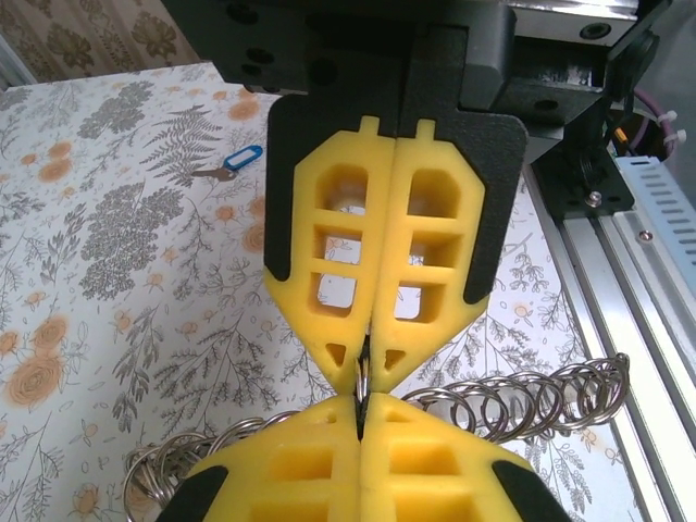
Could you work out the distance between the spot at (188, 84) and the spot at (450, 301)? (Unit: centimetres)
61.1 centimeters
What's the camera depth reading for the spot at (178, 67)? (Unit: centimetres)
62.0 centimeters
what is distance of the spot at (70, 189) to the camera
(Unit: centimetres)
48.4 centimeters
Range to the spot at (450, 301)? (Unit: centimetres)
9.4 centimeters
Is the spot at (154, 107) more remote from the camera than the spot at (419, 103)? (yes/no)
yes
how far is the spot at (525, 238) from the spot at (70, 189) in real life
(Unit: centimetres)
49.5 centimeters
